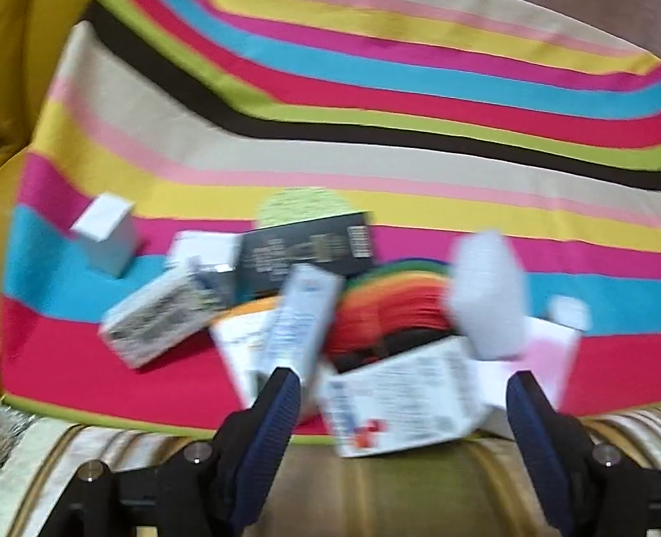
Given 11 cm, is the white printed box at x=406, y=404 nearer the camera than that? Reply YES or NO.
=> NO.
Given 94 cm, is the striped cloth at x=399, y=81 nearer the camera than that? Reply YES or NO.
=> YES.
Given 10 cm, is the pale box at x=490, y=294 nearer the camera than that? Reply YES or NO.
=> NO.
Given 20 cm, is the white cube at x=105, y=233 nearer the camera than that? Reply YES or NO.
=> NO.
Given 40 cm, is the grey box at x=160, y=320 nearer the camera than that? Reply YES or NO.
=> YES.
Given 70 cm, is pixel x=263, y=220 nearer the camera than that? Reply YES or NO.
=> YES.
